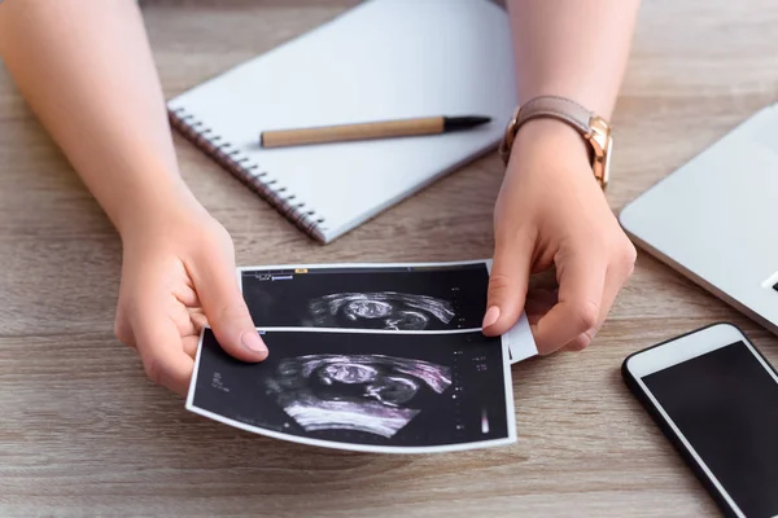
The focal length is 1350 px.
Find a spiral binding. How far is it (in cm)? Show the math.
Position in the image: (247, 172)
Opposite edges: (169, 109), (323, 235)
Size in pixels = √((323 - 169)² + (235 - 109)²) = 199 px
Physical size ≈ 11.2 cm
Distance = focal length · physical size / size in pixels = 1350 · 11.2 / 199 = 76.0 cm
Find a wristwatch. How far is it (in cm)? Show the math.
Position in the image: (575, 121)
Opposite edges: (515, 112), (612, 146)
Size in pixels = √((612 - 515)² + (146 - 112)²) = 103 px
Physical size ≈ 5.6 cm
Distance = focal length · physical size / size in pixels = 1350 · 5.6 / 103 = 73.4 cm
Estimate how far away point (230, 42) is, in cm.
85.4
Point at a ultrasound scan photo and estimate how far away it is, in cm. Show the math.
Position in the image: (363, 389)
Opposite edges: (195, 383), (511, 394)
Size in pixels = √((511 - 195)² + (394 - 383)²) = 316 px
Physical size ≈ 14.8 cm
Distance = focal length · physical size / size in pixels = 1350 · 14.8 / 316 = 63.2 cm
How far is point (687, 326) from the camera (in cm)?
68.6
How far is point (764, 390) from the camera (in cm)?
64.9
